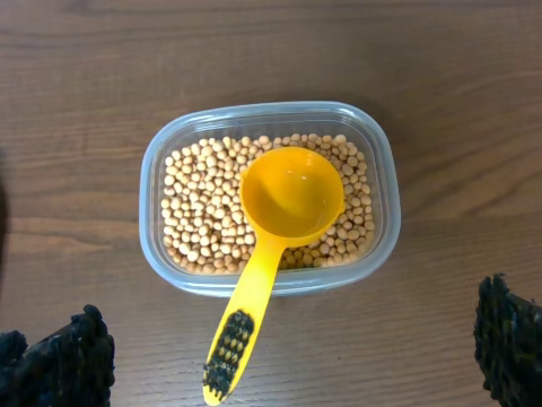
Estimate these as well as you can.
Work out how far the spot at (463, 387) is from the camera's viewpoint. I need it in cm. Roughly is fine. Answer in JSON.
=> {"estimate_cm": 26}
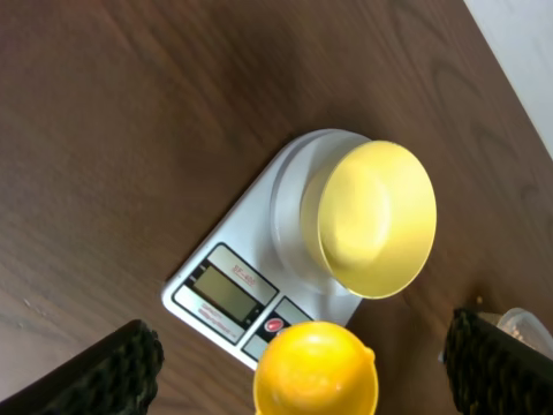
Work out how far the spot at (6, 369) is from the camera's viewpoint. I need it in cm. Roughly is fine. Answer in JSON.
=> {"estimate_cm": 24}
